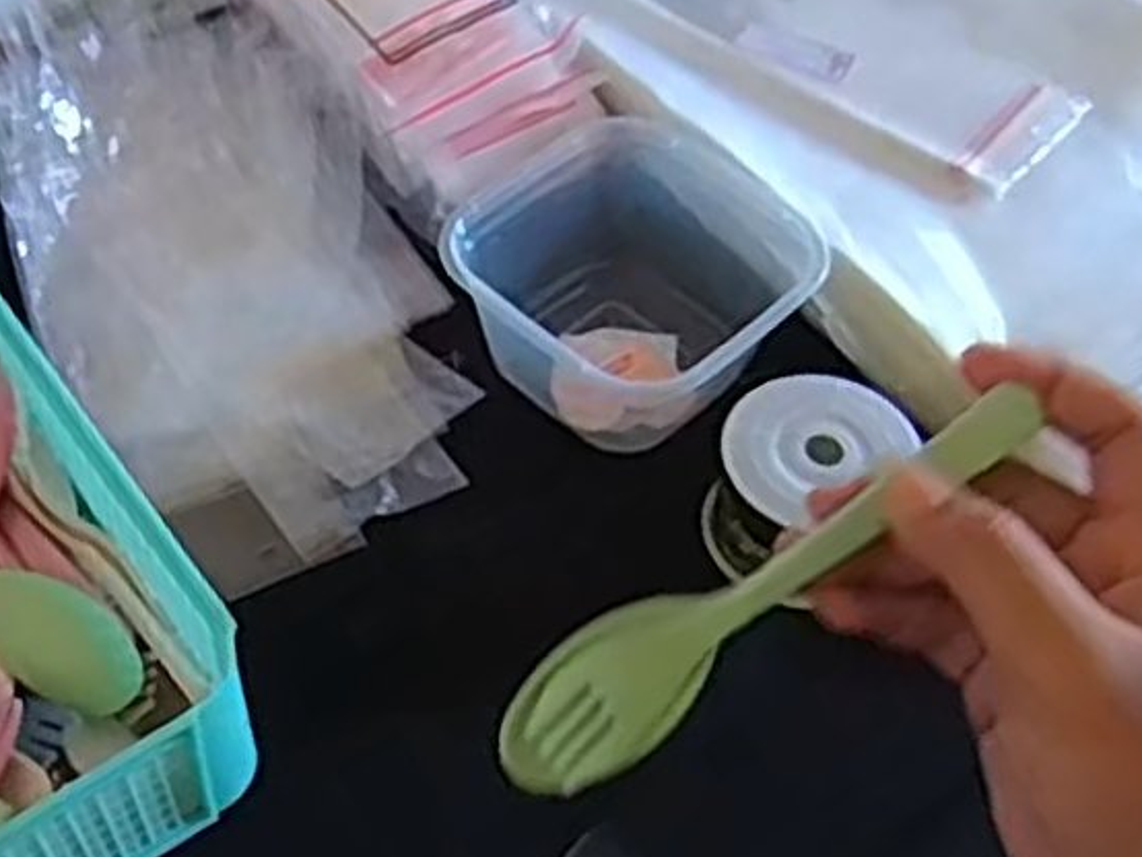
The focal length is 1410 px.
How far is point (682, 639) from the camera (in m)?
0.337
